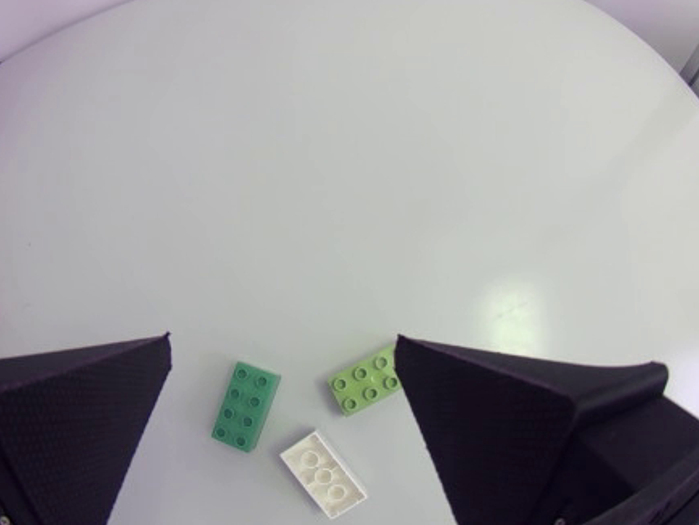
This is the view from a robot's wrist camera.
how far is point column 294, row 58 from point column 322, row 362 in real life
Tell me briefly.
~12.6 in
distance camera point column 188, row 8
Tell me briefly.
16.4 in, roughly.
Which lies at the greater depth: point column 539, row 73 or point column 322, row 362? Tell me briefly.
I'd go with point column 539, row 73.
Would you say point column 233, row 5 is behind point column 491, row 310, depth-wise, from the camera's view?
yes
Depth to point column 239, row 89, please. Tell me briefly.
Estimated at 13.9 in.
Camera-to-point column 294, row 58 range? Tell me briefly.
About 14.3 in from the camera.
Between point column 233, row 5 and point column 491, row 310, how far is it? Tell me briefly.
Looks like 19.7 in.
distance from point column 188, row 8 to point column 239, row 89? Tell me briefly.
About 9.3 in apart.
